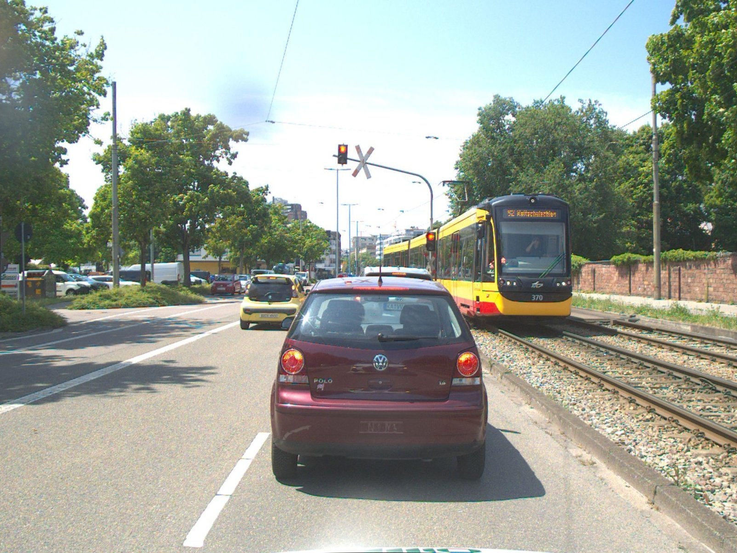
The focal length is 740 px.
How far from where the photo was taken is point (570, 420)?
7487 mm

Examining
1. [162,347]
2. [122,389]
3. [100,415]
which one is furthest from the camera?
[162,347]

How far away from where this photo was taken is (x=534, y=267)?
19822 millimetres

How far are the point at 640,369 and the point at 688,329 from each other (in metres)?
8.83

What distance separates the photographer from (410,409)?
16.8 ft

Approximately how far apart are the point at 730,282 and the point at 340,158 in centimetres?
1665

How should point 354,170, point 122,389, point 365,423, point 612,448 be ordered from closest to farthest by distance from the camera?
point 365,423 < point 612,448 < point 122,389 < point 354,170

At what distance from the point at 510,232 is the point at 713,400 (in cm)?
1109

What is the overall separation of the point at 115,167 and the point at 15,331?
729 inches

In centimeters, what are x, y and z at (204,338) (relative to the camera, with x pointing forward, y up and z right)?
(1710, -135, -375)

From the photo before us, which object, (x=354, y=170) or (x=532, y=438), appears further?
(x=354, y=170)

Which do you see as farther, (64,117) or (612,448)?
(64,117)

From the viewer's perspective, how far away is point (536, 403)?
9.05 m

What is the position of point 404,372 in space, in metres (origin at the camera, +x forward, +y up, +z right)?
(5.17, -0.63, 0.25)

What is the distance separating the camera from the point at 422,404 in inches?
201

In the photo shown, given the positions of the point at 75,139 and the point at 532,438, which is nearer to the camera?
the point at 532,438

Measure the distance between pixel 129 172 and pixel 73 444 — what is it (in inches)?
1362

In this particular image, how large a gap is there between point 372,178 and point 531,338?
13.2 m

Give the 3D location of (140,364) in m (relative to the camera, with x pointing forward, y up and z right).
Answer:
(12.23, -1.37, -3.73)

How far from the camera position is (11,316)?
74.2ft

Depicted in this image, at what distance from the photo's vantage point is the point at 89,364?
12345 millimetres

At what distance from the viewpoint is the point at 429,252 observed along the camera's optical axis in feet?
97.7

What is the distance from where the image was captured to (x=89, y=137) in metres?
26.0
